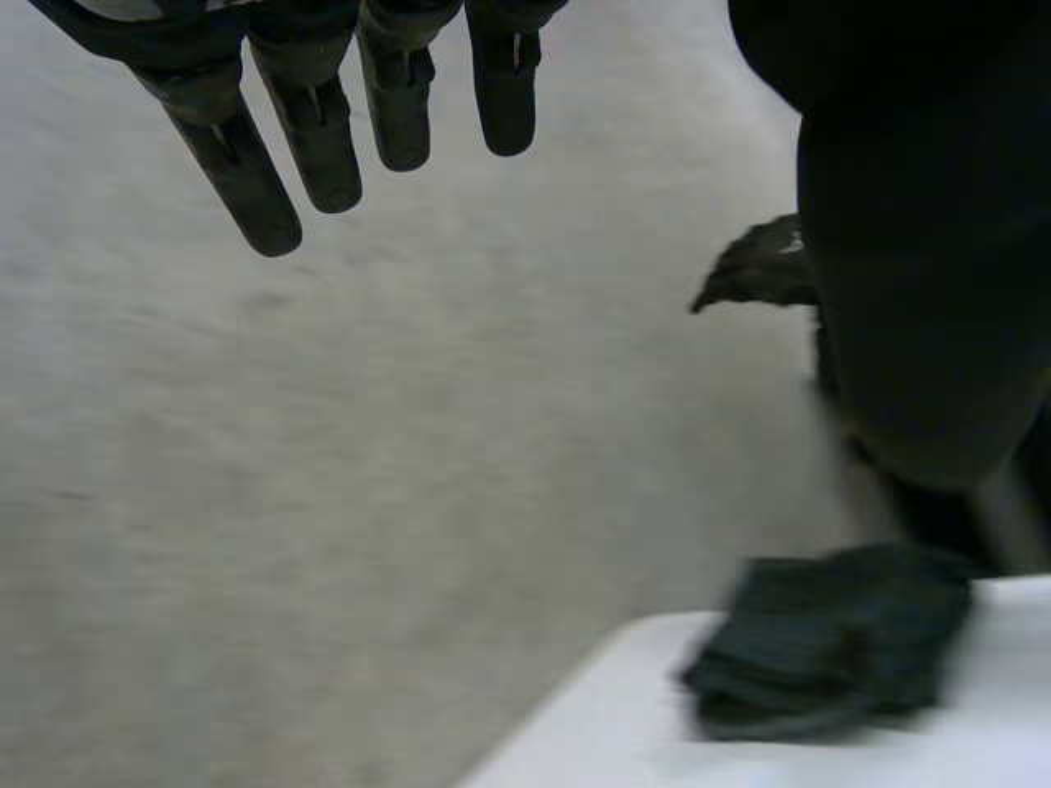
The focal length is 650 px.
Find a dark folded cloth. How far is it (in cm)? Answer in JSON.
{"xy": [830, 644], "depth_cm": 52.3}
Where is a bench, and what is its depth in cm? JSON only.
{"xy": [606, 733], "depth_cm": 66.6}
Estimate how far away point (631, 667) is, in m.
0.792
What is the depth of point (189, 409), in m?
0.616
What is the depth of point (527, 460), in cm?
89.3
